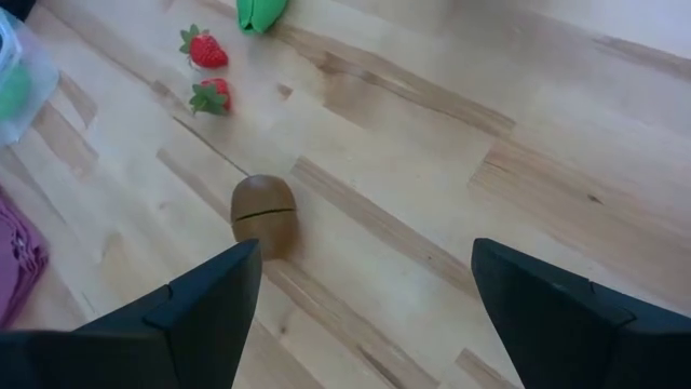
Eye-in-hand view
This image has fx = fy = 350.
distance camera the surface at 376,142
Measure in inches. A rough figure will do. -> It's 11 inches away.
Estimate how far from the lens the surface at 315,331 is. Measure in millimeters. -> It's roughly 262 millimeters from the lens.
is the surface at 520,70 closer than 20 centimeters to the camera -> no
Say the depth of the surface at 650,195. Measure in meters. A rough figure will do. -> It's about 0.20 meters away.
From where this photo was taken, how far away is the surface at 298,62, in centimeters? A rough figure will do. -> The surface at 298,62 sits about 32 centimeters away.
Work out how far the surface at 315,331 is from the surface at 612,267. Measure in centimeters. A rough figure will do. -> The distance is about 20 centimeters.
